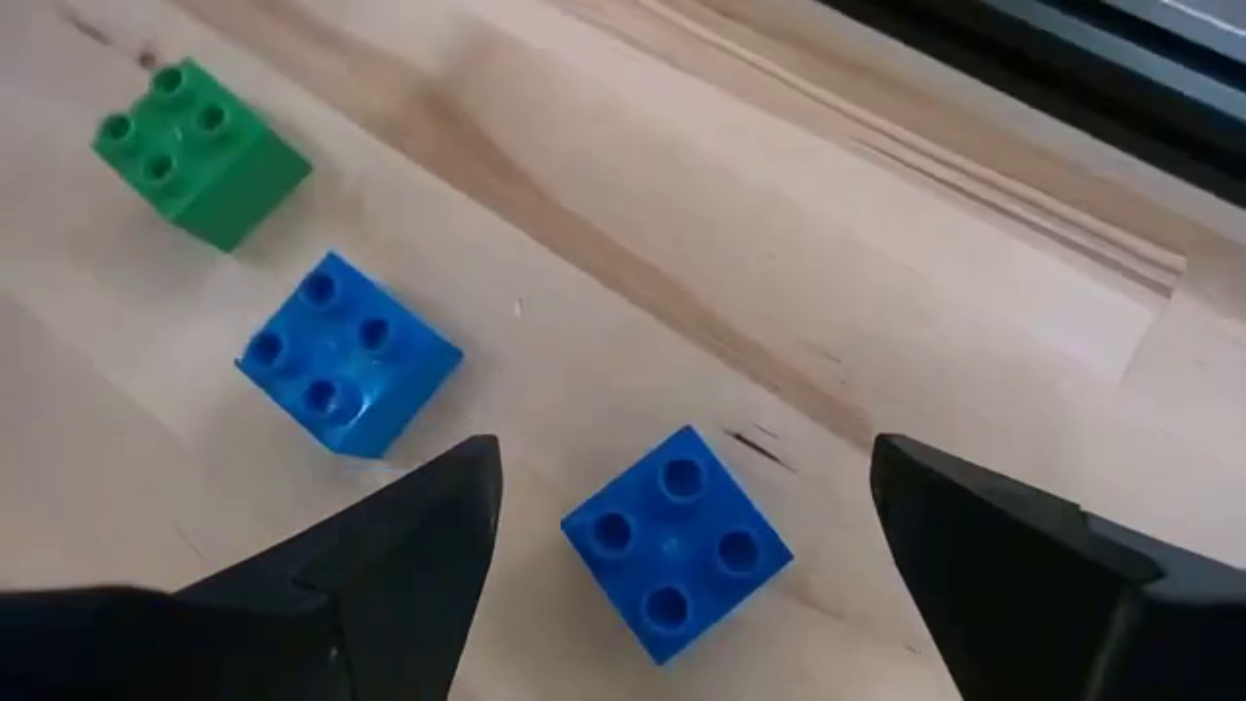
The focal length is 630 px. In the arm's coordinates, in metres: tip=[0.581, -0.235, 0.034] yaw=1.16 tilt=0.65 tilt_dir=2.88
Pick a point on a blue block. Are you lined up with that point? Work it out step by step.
Blue block: pixel (682, 548)
Going straight down, the gripper lands at: (697, 467)
Gap right in the picture ≈ -0.003 m
Gap up in the picture ≈ -0.015 m
Picture right, in the arm's axes = (cos(yaw), sin(yaw)) = (cos(1.16), sin(1.16)) = (0.399, 0.917)
Picture up, in the arm's axes = (-sin(yaw), cos(yaw)) = (-0.917, 0.399)
Move = gap right × picture right + gap up × picture up = -0.003 × (0.399, 0.917) + (-0.015) × (-0.917, 0.399) = (0.013, -0.009) m
Goal = tip + move = (0.581, -0.235) + (0.013, -0.009) = (0.594, -0.244) m
Length of the move = √(0.013² + (-0.009)²) = 0.016 m
Lined up (within 0.02 m)? 0.016 < 0.02, so yes
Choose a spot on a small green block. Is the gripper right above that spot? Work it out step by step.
Small green block: pixel (191, 147)
Going straight down, the gripper lands at: (697, 467)
Gap right in the picture ≈ -0.119 m
Gap up in the picture ≈ 0.078 m
Picture right, in the arm's axes = (cos(yaw), sin(yaw)) = (cos(1.16), sin(1.16)) = (0.399, 0.917)
Picture up, in the arm's axes = (-sin(yaw), cos(yaw)) = (-0.917, 0.399)
Move = gap right × picture right + gap up × picture up = -0.119 × (0.399, 0.917) + 0.078 × (-0.917, 0.399) = (-0.119, -0.078) m
Goal = tip + move = (0.581, -0.235) + (-0.119, -0.078) = (0.462, -0.313) m
Length of the move = √((-0.119)² + (-0.078)²) = 0.142 m
Lined up (within 0.02 m)? 0.142 ≥ 0.02, so no
